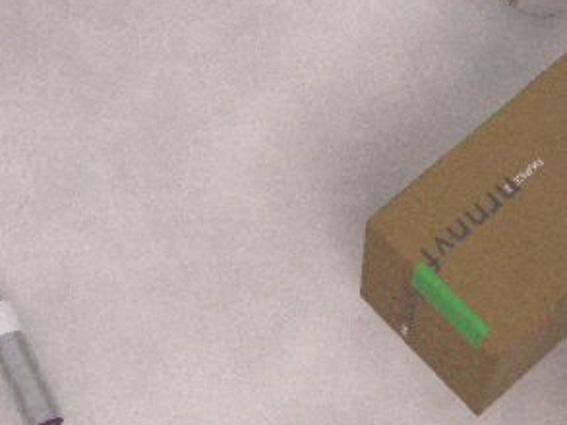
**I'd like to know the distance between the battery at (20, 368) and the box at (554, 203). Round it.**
About 8 inches

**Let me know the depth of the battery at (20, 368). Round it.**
About 22 inches

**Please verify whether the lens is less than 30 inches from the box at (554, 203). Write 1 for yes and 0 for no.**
1

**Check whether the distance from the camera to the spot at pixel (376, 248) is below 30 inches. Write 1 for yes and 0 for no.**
1

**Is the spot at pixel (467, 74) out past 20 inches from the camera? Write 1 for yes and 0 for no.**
1

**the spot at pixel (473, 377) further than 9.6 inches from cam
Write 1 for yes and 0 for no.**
1

